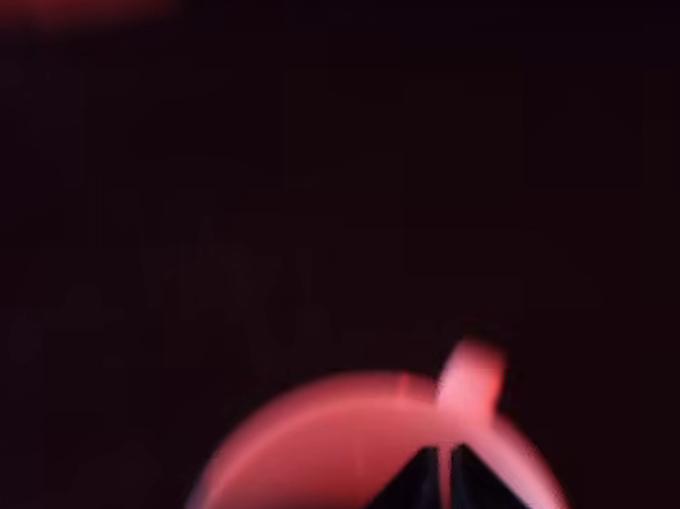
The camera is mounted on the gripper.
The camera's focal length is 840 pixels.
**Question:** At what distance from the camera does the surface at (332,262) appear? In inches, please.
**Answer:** 12.0 in

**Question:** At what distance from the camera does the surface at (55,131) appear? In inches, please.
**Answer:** 13.1 in

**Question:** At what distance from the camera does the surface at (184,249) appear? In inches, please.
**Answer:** 12.1 in

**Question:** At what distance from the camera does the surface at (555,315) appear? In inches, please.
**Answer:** 11.4 in

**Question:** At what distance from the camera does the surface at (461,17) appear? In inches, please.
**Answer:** 14.6 in

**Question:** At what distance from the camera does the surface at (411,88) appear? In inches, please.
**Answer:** 13.8 in

